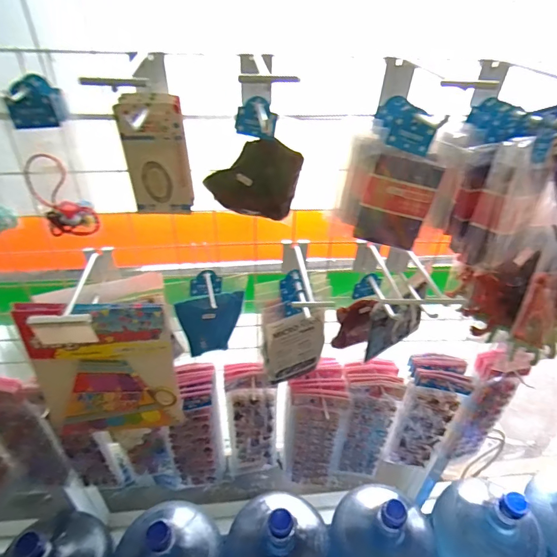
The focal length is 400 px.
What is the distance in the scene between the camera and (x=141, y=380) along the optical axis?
0.59 metres

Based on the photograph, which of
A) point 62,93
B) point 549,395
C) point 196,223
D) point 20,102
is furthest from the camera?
point 549,395

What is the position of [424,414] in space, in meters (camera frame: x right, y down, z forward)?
(0.296, 0.275, 0.811)

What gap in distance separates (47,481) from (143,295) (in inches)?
24.19

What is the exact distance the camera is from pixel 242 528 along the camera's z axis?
1.04 m

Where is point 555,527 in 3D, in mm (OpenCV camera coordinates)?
(760, 683, 1091)

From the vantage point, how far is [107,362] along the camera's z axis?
571 mm

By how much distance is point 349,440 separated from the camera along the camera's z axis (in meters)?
0.85

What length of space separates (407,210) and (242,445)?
0.65 m

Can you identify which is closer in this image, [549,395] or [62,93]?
[62,93]

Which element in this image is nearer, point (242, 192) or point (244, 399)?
point (242, 192)

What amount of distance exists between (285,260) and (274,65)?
0.27 meters

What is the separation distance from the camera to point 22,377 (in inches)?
29.38

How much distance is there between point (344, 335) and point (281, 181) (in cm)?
30.0

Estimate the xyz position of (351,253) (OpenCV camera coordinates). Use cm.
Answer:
(11.2, -3.8, 62.1)

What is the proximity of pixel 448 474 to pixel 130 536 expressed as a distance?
3.601 feet

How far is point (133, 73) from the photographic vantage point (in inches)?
17.26

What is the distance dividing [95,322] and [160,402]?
0.565ft

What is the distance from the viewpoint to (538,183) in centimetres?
42.7

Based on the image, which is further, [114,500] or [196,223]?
[114,500]

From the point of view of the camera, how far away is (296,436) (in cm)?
78.5

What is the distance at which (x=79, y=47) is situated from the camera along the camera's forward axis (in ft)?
1.40

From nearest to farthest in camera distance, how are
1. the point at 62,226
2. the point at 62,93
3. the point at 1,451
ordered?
the point at 62,93 → the point at 62,226 → the point at 1,451
